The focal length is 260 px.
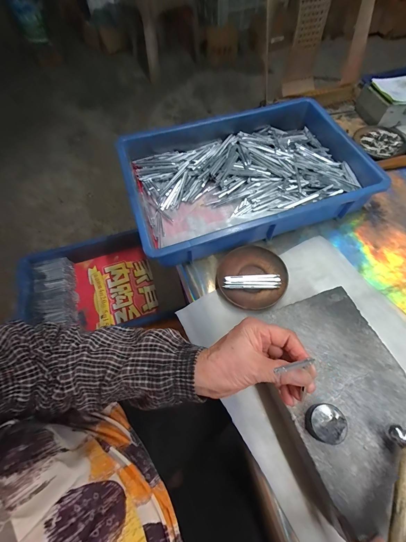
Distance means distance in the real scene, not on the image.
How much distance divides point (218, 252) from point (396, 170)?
43.3 centimetres

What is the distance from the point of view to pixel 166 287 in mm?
728

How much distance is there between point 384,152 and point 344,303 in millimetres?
427

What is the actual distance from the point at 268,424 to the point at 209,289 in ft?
0.69

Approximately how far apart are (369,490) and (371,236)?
1.260ft

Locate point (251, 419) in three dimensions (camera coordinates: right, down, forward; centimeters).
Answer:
(6.4, 19.7, 34.4)

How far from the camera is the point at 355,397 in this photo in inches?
12.02

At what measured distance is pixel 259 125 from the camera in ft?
1.84

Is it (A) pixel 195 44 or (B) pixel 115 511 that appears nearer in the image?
(B) pixel 115 511

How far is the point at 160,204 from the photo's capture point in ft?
1.69

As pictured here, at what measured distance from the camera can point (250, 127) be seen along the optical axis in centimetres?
55.9

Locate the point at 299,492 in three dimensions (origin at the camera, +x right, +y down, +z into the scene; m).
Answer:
(0.117, 0.268, 0.314)

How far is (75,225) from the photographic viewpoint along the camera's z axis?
1177 mm

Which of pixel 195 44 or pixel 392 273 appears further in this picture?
pixel 195 44

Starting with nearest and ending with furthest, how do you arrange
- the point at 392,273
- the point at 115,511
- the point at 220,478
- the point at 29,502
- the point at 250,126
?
the point at 29,502
the point at 115,511
the point at 220,478
the point at 392,273
the point at 250,126

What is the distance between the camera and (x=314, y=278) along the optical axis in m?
0.45

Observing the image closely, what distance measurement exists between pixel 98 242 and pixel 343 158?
2.138 ft

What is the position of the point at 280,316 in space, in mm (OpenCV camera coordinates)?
(106, 62, 352)

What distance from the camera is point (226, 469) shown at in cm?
39.1

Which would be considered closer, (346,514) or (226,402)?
(346,514)

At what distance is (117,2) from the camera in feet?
4.71

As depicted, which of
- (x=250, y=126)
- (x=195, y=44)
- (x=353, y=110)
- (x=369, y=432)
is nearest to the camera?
(x=369, y=432)

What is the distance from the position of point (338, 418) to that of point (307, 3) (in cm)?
107.1
